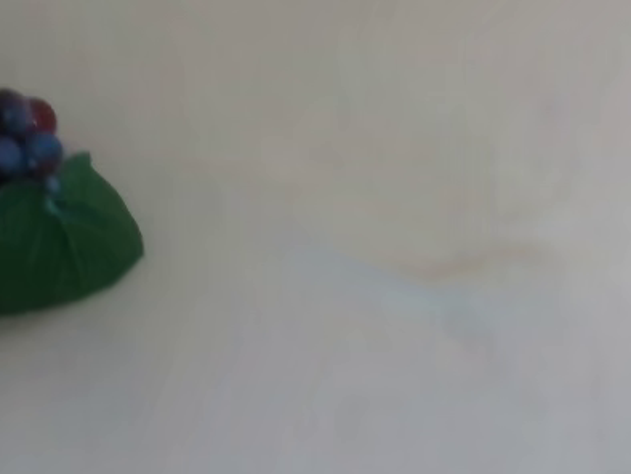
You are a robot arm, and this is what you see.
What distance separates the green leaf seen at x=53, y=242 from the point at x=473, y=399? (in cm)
17.5 cm
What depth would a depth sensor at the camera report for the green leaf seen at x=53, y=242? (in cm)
36.4 cm
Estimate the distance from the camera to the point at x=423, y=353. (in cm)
40.0 cm
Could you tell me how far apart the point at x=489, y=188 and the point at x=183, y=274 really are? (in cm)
13.5 cm
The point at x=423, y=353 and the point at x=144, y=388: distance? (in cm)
11.2 cm
